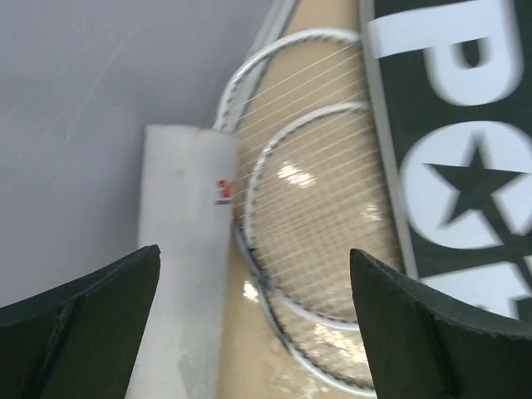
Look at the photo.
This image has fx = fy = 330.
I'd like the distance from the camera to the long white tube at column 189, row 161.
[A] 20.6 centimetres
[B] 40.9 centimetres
A
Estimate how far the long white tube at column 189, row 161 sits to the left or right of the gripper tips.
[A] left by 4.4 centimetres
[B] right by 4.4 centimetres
A
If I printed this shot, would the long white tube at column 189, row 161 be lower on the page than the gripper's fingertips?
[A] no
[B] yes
A
